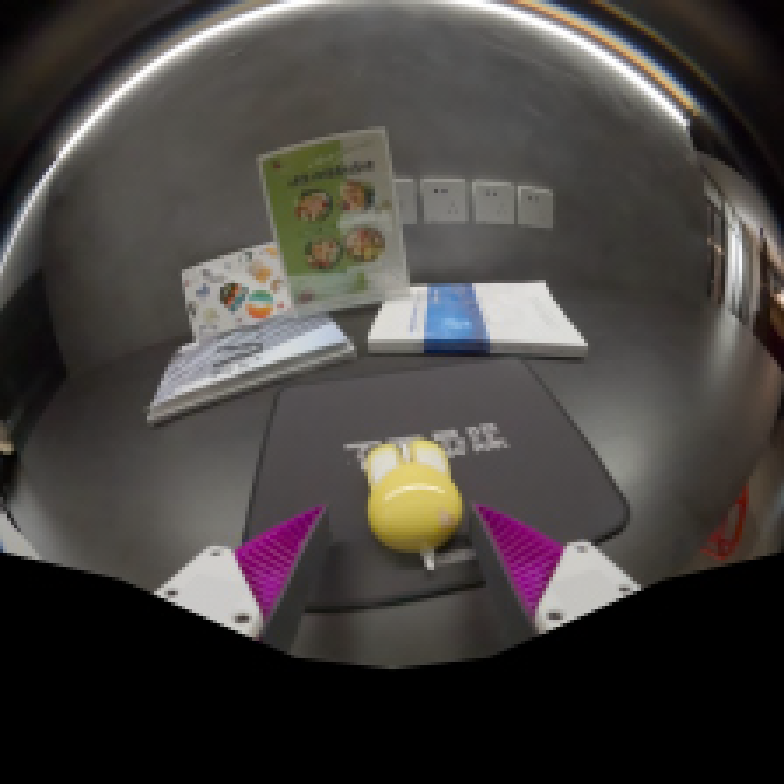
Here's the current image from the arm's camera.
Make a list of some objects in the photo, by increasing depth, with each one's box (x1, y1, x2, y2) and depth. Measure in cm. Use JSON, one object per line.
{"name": "yellow toy", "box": [364, 441, 462, 570], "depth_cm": 16.6}
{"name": "black mouse pad", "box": [245, 357, 626, 609], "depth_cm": 24.5}
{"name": "gray book", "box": [147, 315, 357, 424], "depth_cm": 39.1}
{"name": "white paper stack", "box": [368, 284, 588, 357], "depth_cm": 41.5}
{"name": "green menu sign", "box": [259, 130, 410, 315], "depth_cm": 41.7}
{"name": "white wall socket", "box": [396, 178, 416, 224], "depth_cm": 47.6}
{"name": "white wall socket", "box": [420, 178, 469, 224], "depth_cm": 49.3}
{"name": "white wall socket", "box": [472, 182, 514, 224], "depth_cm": 49.6}
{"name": "white wall socket", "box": [518, 186, 553, 228], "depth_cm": 49.9}
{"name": "white patterned card", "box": [182, 242, 290, 340], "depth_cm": 51.1}

